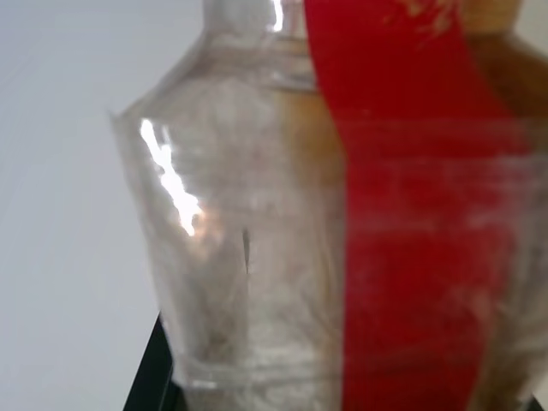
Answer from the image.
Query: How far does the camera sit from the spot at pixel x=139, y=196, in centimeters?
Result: about 19.5 cm
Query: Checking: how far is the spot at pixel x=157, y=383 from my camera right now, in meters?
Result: about 0.065 m
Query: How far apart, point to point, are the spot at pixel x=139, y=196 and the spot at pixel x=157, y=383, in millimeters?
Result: about 147 mm
